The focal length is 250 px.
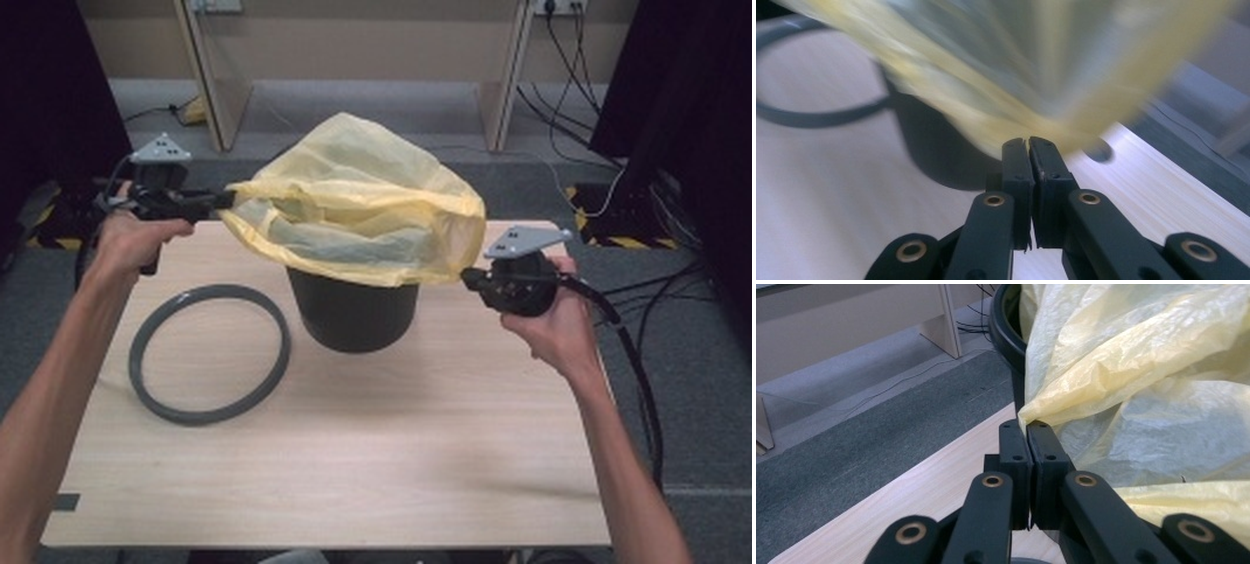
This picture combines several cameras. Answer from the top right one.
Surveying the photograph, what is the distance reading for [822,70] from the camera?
39.9 centimetres

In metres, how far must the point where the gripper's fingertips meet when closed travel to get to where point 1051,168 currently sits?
0.031

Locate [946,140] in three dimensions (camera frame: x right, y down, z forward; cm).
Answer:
(-5.4, 0.0, 24.3)

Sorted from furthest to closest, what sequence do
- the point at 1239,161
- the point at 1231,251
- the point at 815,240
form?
the point at 1239,161
the point at 1231,251
the point at 815,240

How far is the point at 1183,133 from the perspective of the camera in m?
1.443

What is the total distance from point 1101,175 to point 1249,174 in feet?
4.948

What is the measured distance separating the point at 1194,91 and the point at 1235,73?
0.596m

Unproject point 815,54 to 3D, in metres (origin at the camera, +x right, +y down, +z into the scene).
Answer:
(-0.313, -0.143, 0.419)

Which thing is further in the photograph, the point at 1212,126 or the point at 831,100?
the point at 1212,126

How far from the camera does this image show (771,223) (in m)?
0.261

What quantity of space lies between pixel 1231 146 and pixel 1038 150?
172.7 cm

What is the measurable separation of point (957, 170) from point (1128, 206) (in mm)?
237

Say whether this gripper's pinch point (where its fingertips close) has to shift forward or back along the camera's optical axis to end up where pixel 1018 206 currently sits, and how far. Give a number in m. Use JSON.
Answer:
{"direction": "back", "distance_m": 0.035}

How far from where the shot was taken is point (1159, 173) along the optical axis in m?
0.390

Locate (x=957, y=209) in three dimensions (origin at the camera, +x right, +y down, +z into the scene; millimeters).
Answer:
(-54, 82, 301)

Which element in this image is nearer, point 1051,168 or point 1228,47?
point 1051,168

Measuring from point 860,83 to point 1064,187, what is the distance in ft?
1.358

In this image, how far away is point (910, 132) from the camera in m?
0.260

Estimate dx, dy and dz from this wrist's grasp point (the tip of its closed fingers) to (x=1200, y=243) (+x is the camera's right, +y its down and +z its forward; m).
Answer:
(0.035, 0.016, -0.056)

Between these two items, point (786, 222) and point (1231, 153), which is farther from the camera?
point (1231, 153)

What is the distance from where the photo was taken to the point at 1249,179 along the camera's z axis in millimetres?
1303

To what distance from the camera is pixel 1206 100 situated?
168.4 centimetres

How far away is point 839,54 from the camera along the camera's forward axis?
428 mm

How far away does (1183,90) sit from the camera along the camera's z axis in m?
1.714

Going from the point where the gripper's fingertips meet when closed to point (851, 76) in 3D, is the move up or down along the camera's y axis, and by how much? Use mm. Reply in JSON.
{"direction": "up", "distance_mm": 108}

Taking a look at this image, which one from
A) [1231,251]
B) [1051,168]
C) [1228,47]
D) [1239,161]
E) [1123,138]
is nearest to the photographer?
[1051,168]

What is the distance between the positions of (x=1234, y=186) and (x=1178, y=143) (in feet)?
1.028
